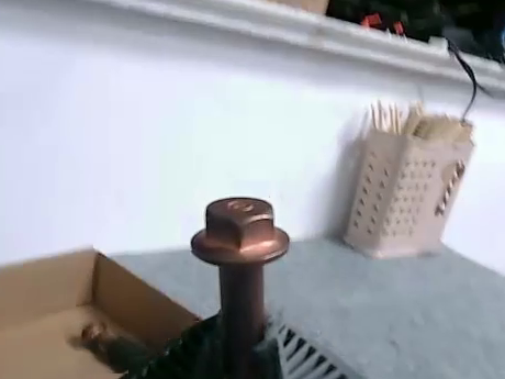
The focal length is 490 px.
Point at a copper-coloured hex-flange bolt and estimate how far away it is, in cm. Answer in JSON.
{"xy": [240, 240], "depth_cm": 10.3}
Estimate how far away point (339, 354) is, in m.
0.429
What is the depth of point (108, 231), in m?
0.511
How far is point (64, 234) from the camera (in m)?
0.485
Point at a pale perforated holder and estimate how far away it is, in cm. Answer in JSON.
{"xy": [411, 176], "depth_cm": 65.3}
